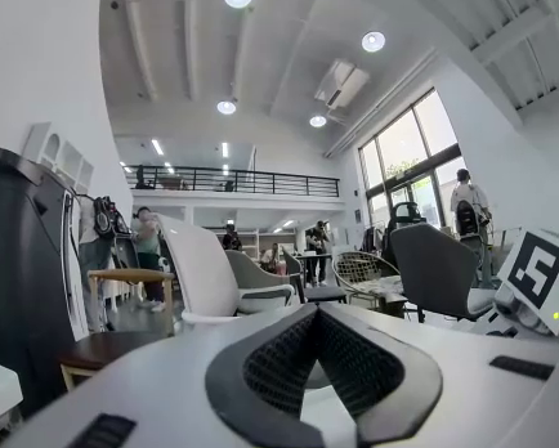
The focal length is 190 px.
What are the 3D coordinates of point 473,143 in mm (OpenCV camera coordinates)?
(3390, -1399, 2260)

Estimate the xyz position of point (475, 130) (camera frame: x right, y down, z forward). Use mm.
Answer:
(3399, -1617, 2153)

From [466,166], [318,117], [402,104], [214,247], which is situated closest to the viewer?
[214,247]

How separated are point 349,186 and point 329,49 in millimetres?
4073

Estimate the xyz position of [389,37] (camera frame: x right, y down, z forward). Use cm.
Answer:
(238.0, -431.1, 288.9)

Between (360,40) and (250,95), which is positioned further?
(250,95)

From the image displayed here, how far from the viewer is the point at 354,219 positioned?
588.1cm

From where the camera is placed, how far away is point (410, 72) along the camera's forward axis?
9.553 feet

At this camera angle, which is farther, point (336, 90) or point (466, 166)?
point (336, 90)

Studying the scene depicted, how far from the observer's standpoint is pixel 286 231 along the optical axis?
274.30 inches

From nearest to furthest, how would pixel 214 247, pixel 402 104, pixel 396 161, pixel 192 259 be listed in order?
pixel 192 259
pixel 214 247
pixel 402 104
pixel 396 161

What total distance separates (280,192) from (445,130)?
4.788 m

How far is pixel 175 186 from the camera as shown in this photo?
5591 mm

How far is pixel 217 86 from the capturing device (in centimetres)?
515.8

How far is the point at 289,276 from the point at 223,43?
580.7 centimetres

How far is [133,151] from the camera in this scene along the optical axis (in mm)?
5735

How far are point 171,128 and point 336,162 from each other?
5632mm

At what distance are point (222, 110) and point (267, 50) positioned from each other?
76.11 inches

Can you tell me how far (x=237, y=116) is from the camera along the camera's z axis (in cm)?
582.1

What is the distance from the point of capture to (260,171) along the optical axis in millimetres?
6082

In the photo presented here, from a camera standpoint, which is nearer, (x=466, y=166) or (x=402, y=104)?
(x=466, y=166)

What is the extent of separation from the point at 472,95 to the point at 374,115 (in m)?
2.630

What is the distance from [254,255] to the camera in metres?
6.166
